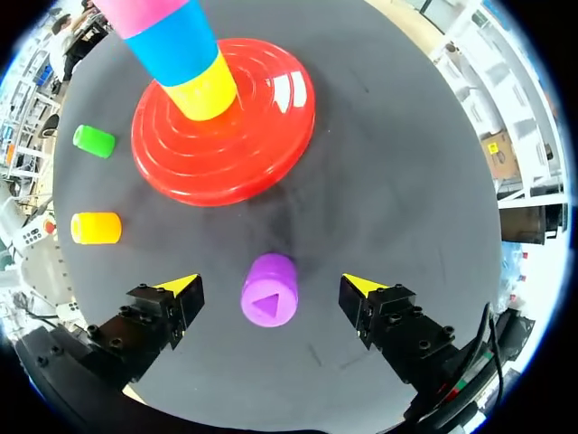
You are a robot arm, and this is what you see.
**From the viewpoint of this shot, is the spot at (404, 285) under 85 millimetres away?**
No

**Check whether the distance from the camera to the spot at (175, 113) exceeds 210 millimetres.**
No

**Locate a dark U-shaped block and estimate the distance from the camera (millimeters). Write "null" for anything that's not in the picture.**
null

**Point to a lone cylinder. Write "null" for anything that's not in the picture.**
(268, 290)

